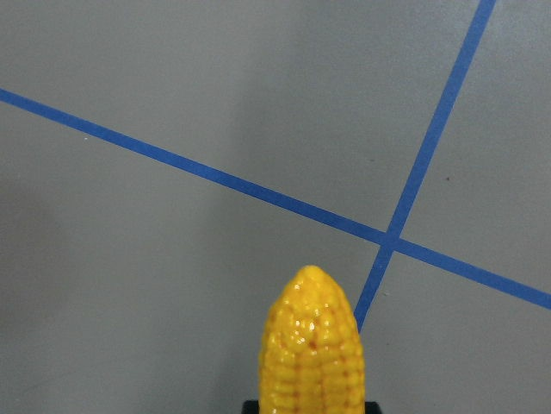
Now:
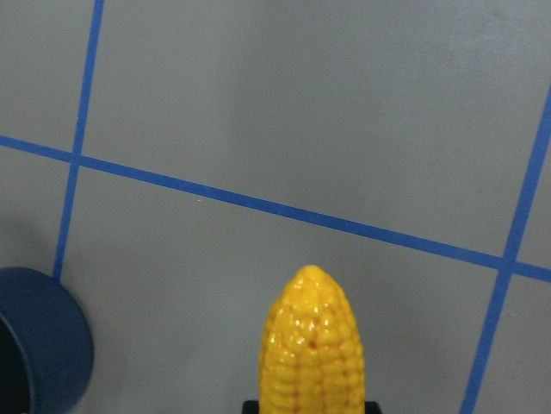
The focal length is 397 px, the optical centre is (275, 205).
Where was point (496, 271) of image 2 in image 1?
[378, 246]
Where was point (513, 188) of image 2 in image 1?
[406, 159]
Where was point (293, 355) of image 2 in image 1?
moved
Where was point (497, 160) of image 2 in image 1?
[393, 128]
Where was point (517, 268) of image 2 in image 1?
[400, 246]
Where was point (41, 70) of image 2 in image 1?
out of view
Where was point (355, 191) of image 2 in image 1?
[244, 144]
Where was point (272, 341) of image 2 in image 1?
moved
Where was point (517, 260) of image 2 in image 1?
[401, 236]
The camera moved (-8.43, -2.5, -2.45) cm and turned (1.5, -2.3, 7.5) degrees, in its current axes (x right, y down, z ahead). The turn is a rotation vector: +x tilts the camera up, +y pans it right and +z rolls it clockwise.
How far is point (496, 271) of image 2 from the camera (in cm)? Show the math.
Same point in image 1: (378, 246)
Lens distortion: small
Without the rotation = (378, 246) rotated by (-1.5, 2.3, -7.5) degrees = (401, 242)
Disparity in x = 401 - 496 = -95 px
Pixels from centre = 401 - 275 = 126 px
Depth = (focal length * move right - pixels from centre * move ahead) / disparity = (397 * (-8.43) - 126 * (-2.45)) / (-95) = (-3346.71 - (-308.7)) / (-95) = -3038.01 / (-95) = 32.0 cm
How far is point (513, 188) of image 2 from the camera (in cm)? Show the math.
Same point in image 1: (406, 159)
Lens distortion: small
Without the rotation = (406, 159) rotated by (-1.5, 2.3, -7.5) degrees = (417, 151)
Disparity in x = 417 - 513 = -96 px
Pixels from centre = 417 - 275 = 142 px
Depth = (focal length * move right - pixels from centre * move ahead) / disparity = (397 * (-8.43) - 142 * (-2.45)) / (-96) = (-3346.71 - (-347.9)) / (-96) = -2998.81 / (-96) = 31.2 cm
